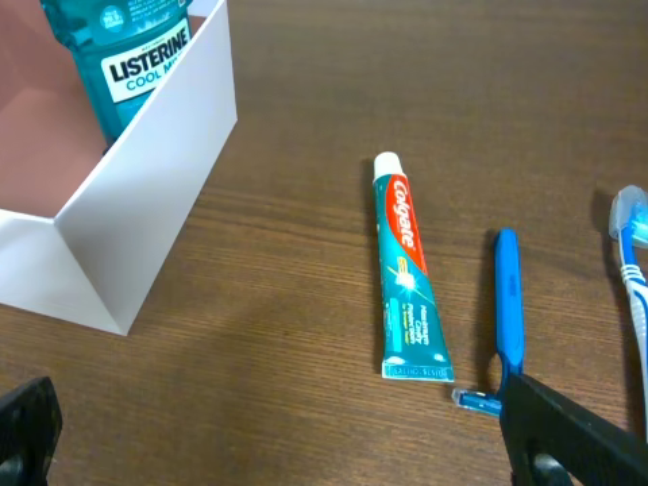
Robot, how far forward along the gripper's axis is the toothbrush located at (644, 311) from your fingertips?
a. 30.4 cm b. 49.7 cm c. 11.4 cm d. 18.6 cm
c.

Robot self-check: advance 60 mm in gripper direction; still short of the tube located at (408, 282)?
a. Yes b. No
a.

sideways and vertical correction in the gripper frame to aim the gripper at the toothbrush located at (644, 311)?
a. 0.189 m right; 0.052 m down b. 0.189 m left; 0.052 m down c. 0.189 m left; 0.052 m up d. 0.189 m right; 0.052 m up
a.

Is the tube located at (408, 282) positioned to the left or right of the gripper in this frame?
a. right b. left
a.

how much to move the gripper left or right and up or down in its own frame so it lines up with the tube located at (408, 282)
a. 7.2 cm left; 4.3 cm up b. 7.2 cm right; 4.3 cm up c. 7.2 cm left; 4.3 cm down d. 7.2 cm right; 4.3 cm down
d.

